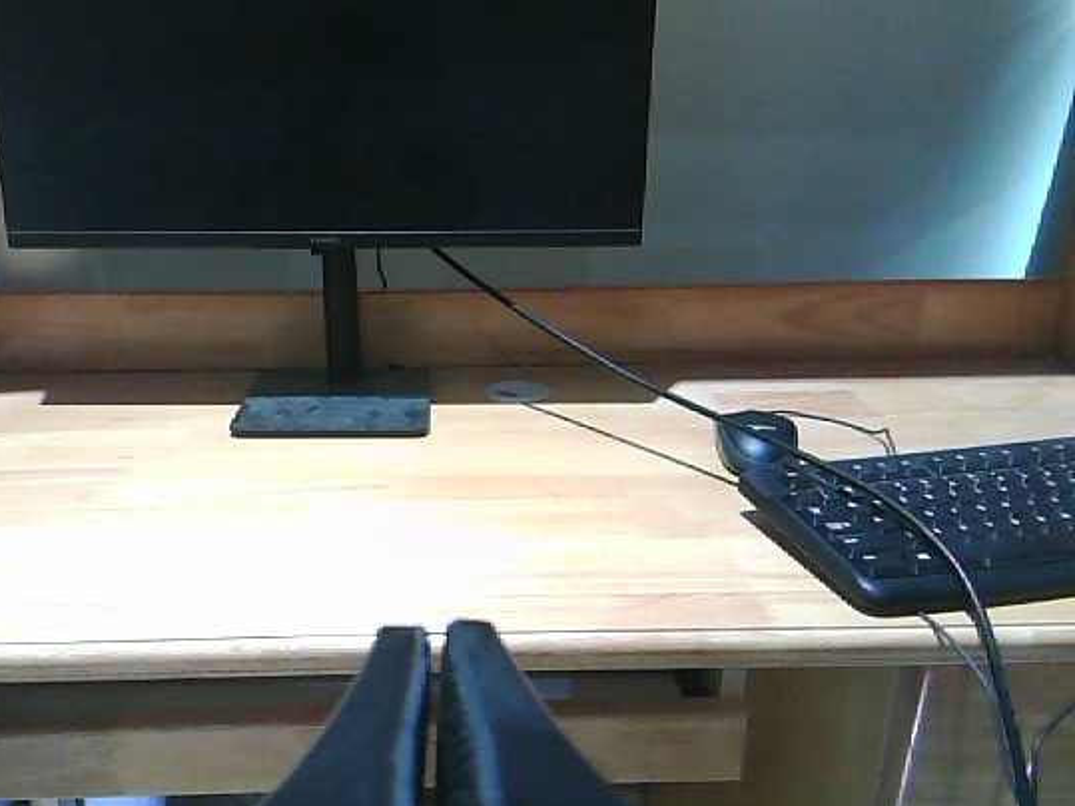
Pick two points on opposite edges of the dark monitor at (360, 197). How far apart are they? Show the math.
Physical size ≈ 52.2 cm
Edge pixels: (0, 197), (645, 197)
Size in pixels = 645 - 0 = 645 px
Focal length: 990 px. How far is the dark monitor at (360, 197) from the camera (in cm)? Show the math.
Depth = focal length × physical size / size in pixels = 990 × 52.2 / 645 = 80.1 cm
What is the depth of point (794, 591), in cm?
58.8
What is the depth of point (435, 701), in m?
0.110
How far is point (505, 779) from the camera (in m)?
0.082
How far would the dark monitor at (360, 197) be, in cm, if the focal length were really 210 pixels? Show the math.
Depth = focal length × physical size / size in pixels = 210 × 52.2 / 645 = 17.0 cm
